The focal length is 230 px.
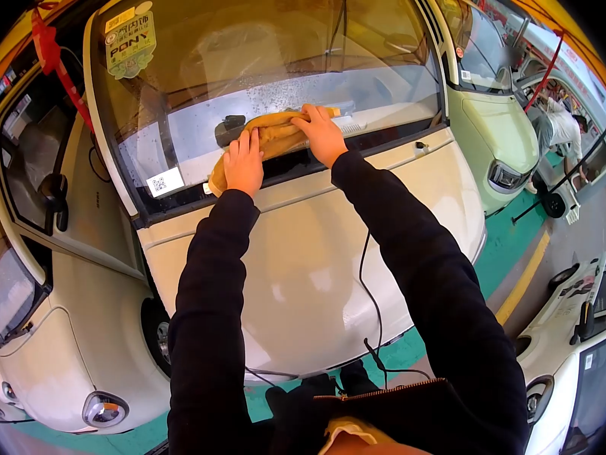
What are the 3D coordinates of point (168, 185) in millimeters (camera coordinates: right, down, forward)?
(-320, -107, 489)

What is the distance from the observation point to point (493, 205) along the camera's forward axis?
1103 millimetres

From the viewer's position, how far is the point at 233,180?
1.369 ft

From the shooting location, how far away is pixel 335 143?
0.43 m

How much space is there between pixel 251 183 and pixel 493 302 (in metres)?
2.37

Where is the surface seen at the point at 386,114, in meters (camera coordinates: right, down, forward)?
(0.272, -0.370, 0.659)

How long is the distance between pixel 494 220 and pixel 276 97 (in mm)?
2050

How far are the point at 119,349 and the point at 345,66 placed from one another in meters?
1.64

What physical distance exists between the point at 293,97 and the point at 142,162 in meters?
0.57

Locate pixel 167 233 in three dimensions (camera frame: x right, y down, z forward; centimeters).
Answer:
(-33.8, 1.1, 51.4)

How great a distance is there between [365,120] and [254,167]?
404 mm

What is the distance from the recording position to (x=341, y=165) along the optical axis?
0.39 meters

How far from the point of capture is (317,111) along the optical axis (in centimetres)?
42.6

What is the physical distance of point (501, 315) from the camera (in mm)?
1291

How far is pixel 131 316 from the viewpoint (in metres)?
0.74

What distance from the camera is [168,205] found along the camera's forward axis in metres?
0.52

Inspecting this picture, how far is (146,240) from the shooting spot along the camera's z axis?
514mm
